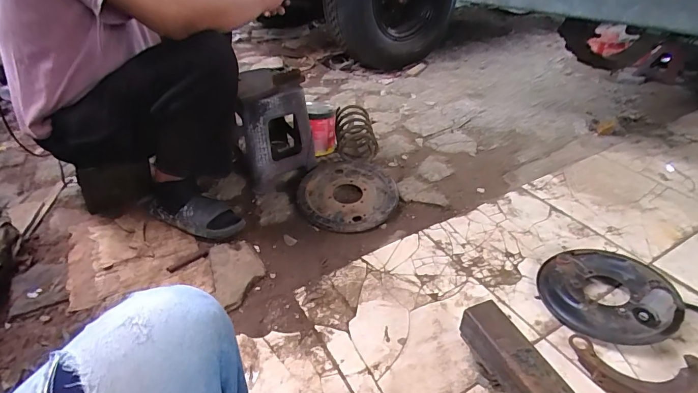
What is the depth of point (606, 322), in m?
0.835
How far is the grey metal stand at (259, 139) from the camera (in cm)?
120.9
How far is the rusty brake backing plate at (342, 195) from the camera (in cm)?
121.1
